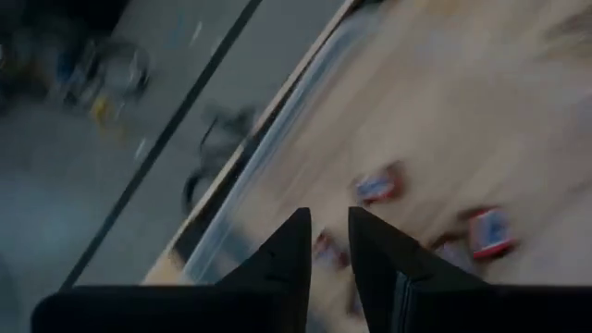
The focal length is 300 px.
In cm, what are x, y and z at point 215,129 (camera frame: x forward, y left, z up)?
(148.9, 40.8, 19.5)

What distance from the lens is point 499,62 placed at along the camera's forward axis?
26.7 centimetres

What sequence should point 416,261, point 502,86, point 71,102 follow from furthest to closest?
1. point 71,102
2. point 502,86
3. point 416,261

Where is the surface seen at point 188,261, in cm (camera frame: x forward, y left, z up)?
(35.6, 13.1, -11.0)

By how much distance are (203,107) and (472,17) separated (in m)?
1.431

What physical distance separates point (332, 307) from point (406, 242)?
254 mm

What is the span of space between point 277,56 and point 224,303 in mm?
1464

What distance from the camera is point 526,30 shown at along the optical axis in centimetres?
26.1

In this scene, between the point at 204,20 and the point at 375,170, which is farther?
the point at 204,20

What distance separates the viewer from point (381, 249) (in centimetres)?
7.2

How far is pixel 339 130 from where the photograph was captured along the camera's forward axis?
12.60 inches

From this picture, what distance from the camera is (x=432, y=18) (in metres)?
0.295

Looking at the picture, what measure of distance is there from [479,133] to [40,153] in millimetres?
2708

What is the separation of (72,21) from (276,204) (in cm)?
211.4

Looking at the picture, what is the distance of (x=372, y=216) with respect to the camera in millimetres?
95

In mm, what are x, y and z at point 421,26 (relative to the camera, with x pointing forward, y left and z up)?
(299, -124, 144)

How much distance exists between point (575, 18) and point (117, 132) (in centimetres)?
203.7

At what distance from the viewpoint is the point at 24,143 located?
2.196 m

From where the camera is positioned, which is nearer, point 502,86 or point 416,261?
point 416,261

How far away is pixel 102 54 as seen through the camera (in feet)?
5.854

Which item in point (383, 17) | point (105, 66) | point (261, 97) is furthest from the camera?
point (105, 66)

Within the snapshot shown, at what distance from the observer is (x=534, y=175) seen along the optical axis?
0.807 ft

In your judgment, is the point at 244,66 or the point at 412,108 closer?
the point at 412,108
